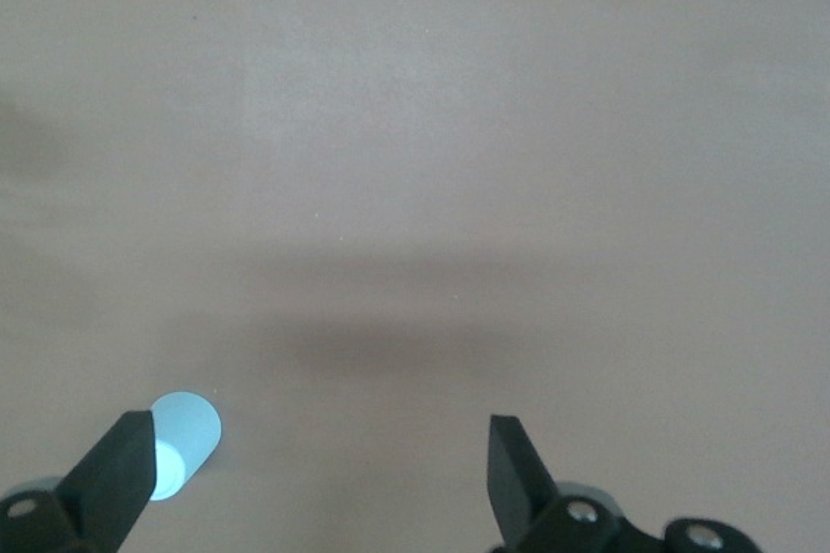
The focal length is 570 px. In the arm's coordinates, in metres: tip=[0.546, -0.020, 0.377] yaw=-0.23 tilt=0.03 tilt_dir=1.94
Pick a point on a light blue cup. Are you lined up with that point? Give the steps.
Light blue cup: pixel (183, 441)
Where the gripper would land: (356, 247)
Error right in the picture ≈ -0.155 m
Error up in the picture ≈ -0.166 m
Picture right, in the arm's axes = (cos(yaw), sin(yaw)) = (cos(-0.23), sin(-0.23)) = (0.974, -0.228)
Picture up, in the arm's axes = (-sin(yaw), cos(yaw)) = (0.228, 0.974)
Move = error right × picture right + error up × picture up = -0.155 × (0.974, -0.228) + (-0.166) × (0.228, 0.974) = (-0.189, -0.126) m
New position = tip + move = (0.546, -0.020) + (-0.189, -0.126) = (0.357, -0.146) m
Length of the move = √((-0.189)² + (-0.126)²) = 0.227 m
Lined up (within 0.02 m)? 0.227 ≥ 0.02, so no
